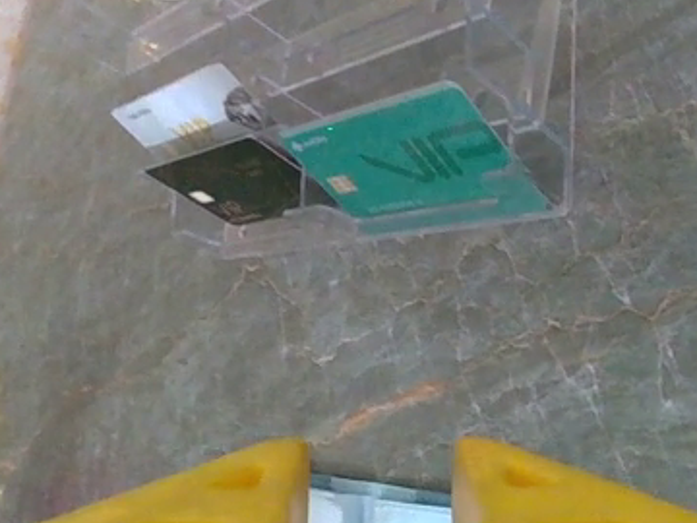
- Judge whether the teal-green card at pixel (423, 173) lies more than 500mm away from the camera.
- no
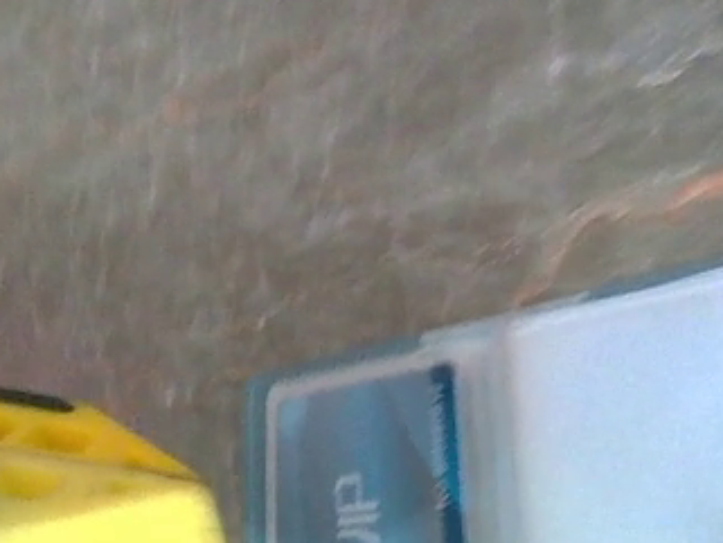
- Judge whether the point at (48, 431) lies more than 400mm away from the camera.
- no
